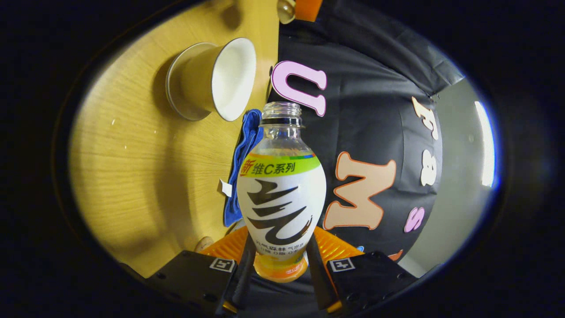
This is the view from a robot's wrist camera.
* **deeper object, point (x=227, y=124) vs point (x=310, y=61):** Point (x=310, y=61).
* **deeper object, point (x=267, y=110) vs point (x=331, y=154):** Point (x=331, y=154).
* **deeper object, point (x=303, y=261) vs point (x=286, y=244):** Point (x=303, y=261).
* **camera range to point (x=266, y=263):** 9.2 cm.
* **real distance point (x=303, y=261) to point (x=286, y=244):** 5.4 cm.
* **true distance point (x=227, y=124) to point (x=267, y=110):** 25.0 cm.
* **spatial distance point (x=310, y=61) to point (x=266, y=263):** 85.9 cm.
